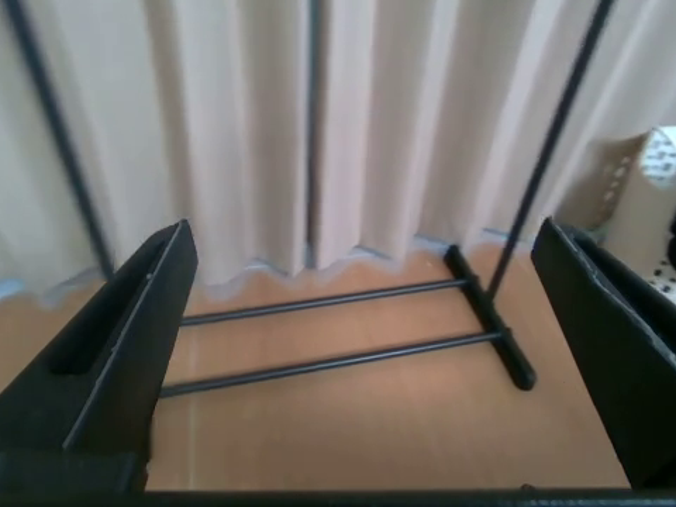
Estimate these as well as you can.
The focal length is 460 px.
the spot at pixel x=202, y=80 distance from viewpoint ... 783 millimeters
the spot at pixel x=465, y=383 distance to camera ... 949 millimeters
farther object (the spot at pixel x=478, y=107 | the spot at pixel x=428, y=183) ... the spot at pixel x=428, y=183
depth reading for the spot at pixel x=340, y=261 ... 1192 millimeters
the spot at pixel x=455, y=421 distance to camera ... 888 millimeters
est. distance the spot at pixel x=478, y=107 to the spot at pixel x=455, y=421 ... 636 millimeters
